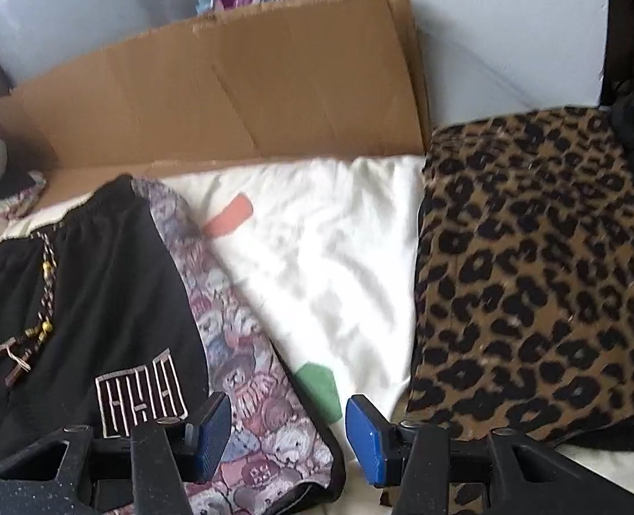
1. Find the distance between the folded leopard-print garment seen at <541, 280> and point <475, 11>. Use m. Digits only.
0.284
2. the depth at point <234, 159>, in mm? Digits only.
601
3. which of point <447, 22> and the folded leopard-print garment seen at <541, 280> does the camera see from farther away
point <447, 22>
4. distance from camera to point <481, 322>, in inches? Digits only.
10.4
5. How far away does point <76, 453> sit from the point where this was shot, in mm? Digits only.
66
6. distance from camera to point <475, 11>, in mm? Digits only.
358
